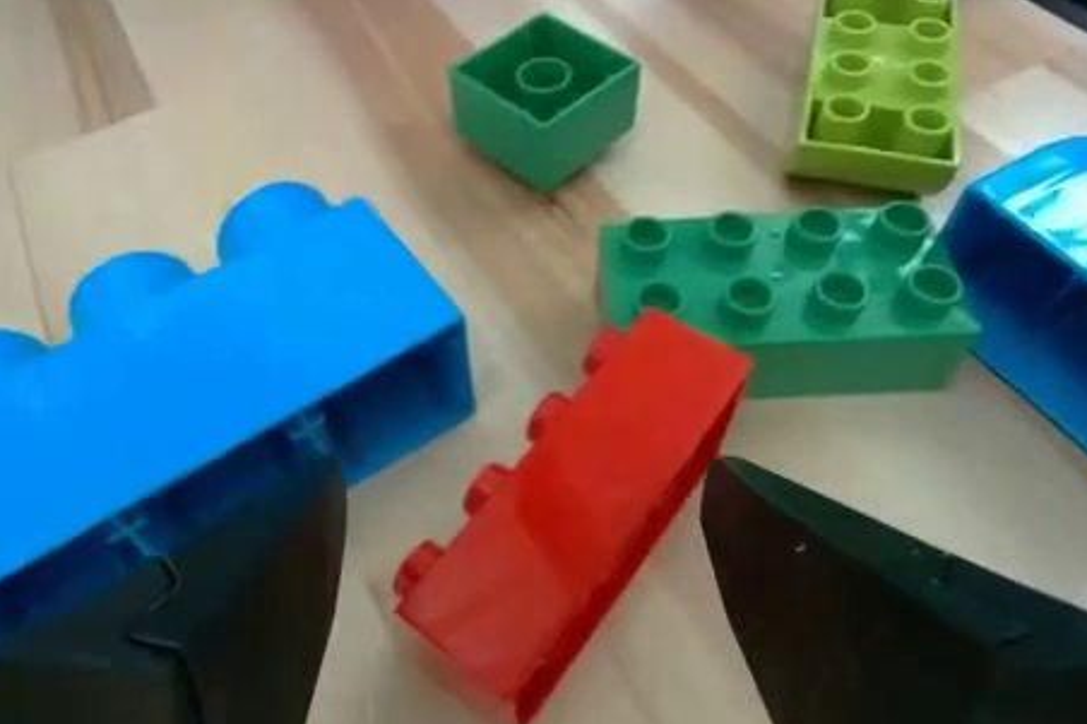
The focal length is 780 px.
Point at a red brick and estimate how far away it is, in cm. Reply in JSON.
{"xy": [566, 520], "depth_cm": 11.3}
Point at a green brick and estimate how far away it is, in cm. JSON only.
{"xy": [782, 294], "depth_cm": 14.3}
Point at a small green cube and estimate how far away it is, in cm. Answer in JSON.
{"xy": [544, 97], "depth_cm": 18.1}
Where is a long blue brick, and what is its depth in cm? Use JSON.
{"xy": [99, 441], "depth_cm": 12.4}
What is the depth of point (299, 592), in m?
0.083
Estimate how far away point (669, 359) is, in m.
0.126
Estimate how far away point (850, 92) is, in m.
0.169
